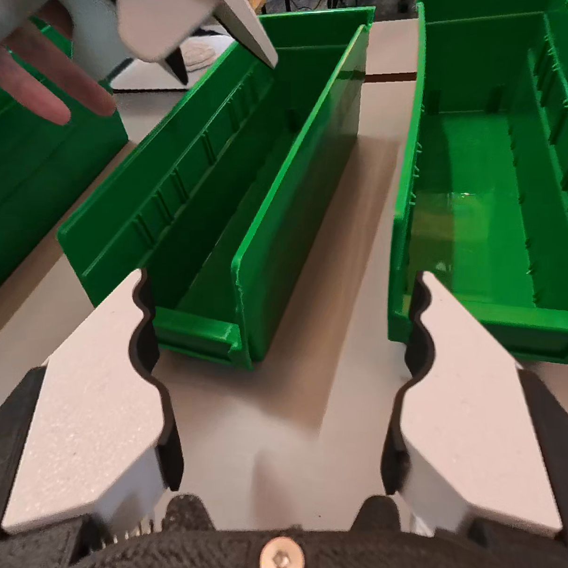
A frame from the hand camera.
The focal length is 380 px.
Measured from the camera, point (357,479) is 19.2 cm away.
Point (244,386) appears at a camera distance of 23.4 cm.
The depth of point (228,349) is 20.0 cm.
